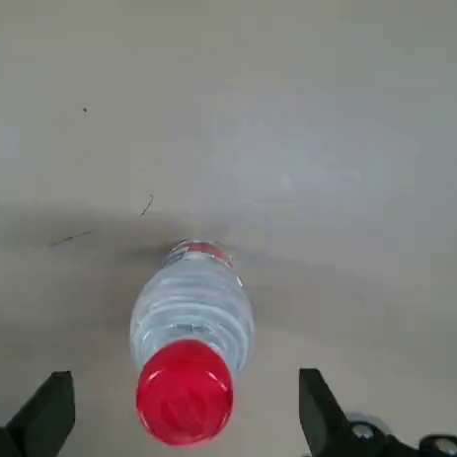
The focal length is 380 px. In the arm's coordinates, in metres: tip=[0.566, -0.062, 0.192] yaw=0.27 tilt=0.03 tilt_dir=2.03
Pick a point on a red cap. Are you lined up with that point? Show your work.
Red cap: at (184, 389)
Spot straight below the gripper: (189, 372)
Error right in the image: about 0.000 m
Error up in the image: about 0.008 m, after correcting for the viewing angle (in raw pixels, the point is below the landing spot)
Image right, in the arm's axes = (cos(yaw), sin(yaw)) = (cos(0.27), sin(0.27)) = (0.964, 0.267)
Image up, in the arm's axes = (-sin(yaw), cos(yaw)) = (-0.267, 0.964)
Move = error right * image right + error up * image up = 0.000 * (0.964, 0.267) + 0.008 * (-0.267, 0.964) = (-0.002, 0.008) m
Goal = tip + move = (0.566, -0.062) + (-0.002, 0.008) = (0.564, -0.054) m
Length of the move = sqrt((-0.002)^2 + 0.008^2) = 0.008 m
Lined up (within 0.02 m)? 0.008 < 0.02, so yes
